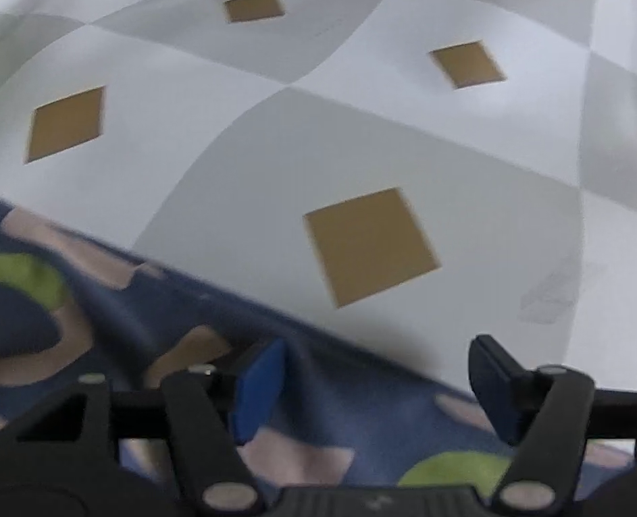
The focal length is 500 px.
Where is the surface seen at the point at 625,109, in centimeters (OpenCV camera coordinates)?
(22.6, -11.0, 31.0)

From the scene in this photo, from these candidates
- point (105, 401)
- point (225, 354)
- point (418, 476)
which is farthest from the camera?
point (225, 354)

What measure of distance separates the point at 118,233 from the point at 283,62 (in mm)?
167

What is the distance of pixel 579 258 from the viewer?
7.73 inches

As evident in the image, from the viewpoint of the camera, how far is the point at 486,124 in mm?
281

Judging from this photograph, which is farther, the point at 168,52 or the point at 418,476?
the point at 168,52

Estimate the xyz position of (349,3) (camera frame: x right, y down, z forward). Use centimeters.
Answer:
(2.0, -19.9, 35.7)

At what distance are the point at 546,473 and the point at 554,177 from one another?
0.732 feet

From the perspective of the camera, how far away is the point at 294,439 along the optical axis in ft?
0.514

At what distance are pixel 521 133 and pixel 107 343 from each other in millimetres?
250

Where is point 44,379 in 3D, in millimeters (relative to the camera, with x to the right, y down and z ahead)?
(-102, 45, 162)

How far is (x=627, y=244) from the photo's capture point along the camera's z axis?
205 millimetres

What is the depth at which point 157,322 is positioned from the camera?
17.7cm

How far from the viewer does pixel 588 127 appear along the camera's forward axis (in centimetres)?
29.2

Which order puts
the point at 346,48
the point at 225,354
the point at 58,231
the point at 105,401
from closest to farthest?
1. the point at 105,401
2. the point at 225,354
3. the point at 58,231
4. the point at 346,48

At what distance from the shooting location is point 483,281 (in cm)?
18.9

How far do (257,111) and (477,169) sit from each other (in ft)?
0.375

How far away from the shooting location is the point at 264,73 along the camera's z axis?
11.29 inches

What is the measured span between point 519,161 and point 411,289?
11.9 cm

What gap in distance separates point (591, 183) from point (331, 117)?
15.0 cm

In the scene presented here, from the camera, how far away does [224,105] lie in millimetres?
247

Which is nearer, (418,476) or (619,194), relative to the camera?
(418,476)

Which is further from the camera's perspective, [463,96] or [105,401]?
[463,96]
